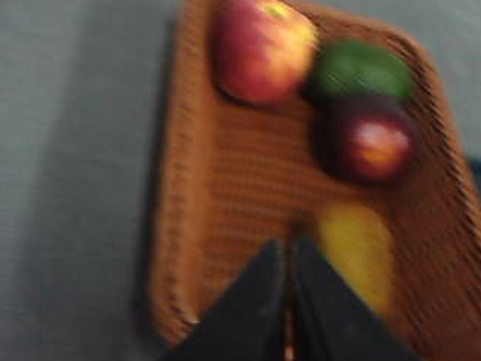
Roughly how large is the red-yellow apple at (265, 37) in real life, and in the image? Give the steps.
True span ≈ 7.3 cm
Endpoints: (244, 101), (278, 0)
Span in the image = √((278 - 244)² + (101 - 0)²) = 107 px
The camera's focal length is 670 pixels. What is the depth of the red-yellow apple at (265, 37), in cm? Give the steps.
Depth = focal length · true span / span in the image = 670 · 7.3 / 107 = 45.7 cm
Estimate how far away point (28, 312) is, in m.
0.326
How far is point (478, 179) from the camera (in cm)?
53.2
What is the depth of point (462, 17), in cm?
73.4
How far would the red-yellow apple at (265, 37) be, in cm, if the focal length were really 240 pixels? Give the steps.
Depth = focal length · true span / span in the image = 240 · 7.3 / 107 = 16.4 cm
